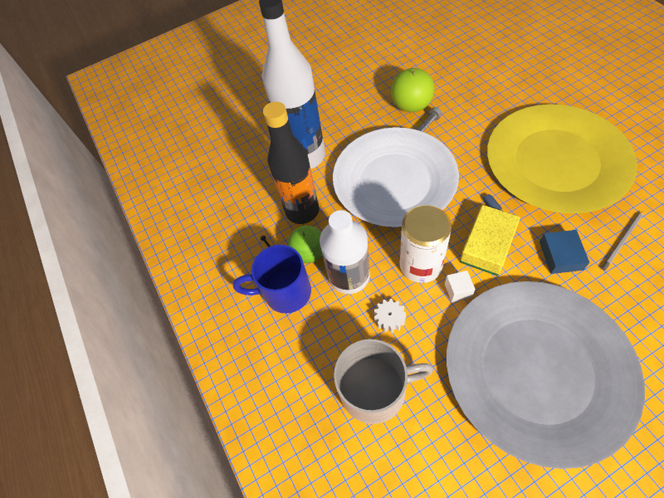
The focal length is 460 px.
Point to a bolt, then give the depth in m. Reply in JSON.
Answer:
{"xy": [432, 117], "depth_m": 0.859}

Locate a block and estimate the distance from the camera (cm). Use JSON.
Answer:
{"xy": [459, 286], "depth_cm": 67.3}

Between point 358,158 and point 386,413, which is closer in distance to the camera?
point 386,413

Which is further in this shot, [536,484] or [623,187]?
[623,187]

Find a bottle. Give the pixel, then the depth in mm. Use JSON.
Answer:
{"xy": [345, 253], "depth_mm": 618}

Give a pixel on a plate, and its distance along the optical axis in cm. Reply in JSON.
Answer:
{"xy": [394, 175], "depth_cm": 81.7}

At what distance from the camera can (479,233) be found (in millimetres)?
707

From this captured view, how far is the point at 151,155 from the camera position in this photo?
2.968ft

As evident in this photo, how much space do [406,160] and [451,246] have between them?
188mm

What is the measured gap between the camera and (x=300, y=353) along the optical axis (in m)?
0.680

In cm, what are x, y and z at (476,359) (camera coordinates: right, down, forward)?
(20.0, 15.3, 64.3)

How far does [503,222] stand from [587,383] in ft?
0.822

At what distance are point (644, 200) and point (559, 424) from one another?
399 mm

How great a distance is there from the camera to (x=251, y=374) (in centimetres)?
67.2

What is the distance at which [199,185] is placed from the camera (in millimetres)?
856

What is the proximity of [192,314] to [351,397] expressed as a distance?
281 mm

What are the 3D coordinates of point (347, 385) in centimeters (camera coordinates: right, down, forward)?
(2.1, 19.0, 64.7)

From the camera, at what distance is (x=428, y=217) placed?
630 millimetres

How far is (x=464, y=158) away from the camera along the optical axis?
0.824 m

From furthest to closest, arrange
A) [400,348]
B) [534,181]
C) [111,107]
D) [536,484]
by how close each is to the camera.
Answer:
[111,107]
[534,181]
[400,348]
[536,484]

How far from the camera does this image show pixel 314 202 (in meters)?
0.767
